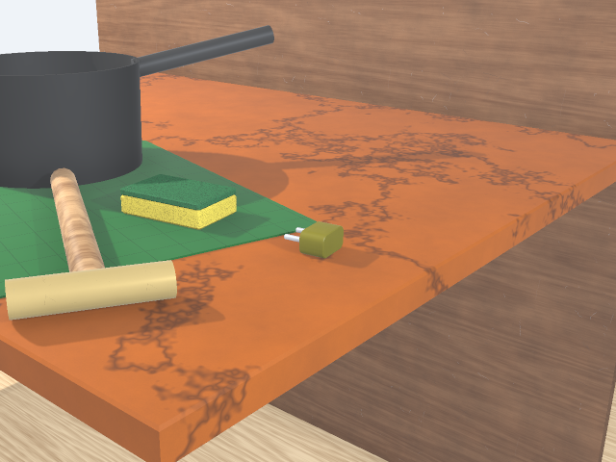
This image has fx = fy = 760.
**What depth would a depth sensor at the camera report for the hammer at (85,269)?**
51.0 cm.

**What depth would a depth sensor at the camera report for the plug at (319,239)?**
60.1 cm.

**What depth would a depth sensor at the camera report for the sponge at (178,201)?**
66.0 cm.

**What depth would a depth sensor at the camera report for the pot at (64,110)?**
74.7 cm.

